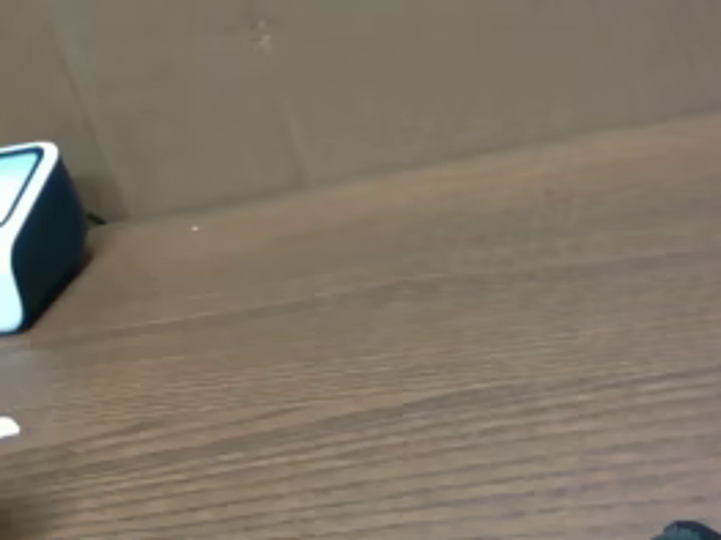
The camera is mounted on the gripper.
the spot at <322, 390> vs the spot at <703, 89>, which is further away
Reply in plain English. My answer is the spot at <703, 89>.
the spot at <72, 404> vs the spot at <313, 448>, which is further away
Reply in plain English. My answer is the spot at <72, 404>.
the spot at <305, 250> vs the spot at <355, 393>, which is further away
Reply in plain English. My answer is the spot at <305, 250>.
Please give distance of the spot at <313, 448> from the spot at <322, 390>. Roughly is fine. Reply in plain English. Somewhere around 4 cm.
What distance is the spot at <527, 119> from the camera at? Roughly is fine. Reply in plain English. I'd estimate 62 cm.
